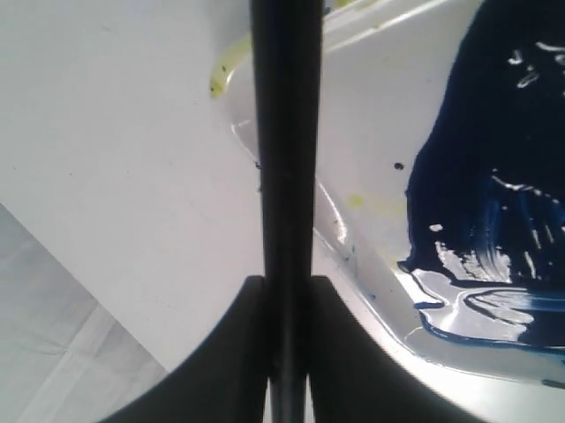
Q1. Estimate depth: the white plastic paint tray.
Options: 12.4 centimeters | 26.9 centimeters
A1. 12.4 centimeters

